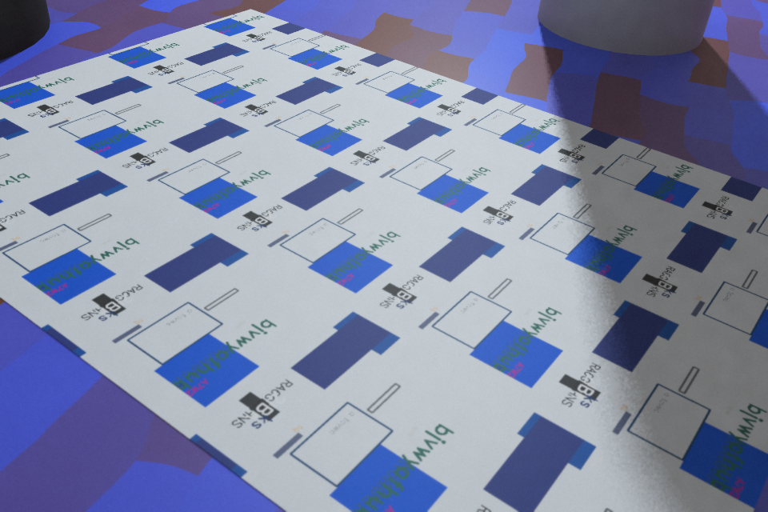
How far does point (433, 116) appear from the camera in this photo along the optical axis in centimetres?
30.6

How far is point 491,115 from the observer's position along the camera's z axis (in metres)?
0.31

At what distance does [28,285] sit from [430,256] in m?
0.11

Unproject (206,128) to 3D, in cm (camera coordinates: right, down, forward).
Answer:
(-6.7, -4.8, 28.5)

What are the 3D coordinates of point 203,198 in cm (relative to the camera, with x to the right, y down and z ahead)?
(-5.9, -1.9, 24.6)

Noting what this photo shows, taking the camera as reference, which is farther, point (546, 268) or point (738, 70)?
point (738, 70)

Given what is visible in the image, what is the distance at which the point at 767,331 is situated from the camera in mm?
210

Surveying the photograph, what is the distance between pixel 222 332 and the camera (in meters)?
0.20

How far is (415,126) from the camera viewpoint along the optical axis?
29.8 centimetres

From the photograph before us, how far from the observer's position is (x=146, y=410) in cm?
17.3

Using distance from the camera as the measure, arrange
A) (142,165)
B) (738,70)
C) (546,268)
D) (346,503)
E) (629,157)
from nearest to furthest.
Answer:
(346,503) < (546,268) < (142,165) < (629,157) < (738,70)

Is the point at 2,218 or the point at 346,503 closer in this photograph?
the point at 346,503

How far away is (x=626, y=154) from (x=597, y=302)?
0.317 ft

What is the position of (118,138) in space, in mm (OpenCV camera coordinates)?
(-96, -42, 274)

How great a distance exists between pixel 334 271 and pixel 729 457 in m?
0.11

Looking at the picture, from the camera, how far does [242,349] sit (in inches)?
7.51

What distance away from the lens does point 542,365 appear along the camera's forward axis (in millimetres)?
193

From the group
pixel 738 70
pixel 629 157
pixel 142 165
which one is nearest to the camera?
pixel 142 165

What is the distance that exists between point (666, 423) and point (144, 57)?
26.5 centimetres

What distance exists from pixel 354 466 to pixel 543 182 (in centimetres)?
14.1

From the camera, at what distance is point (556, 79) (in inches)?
13.59

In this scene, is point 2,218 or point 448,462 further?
point 2,218

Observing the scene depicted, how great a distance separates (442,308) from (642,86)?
19.3cm
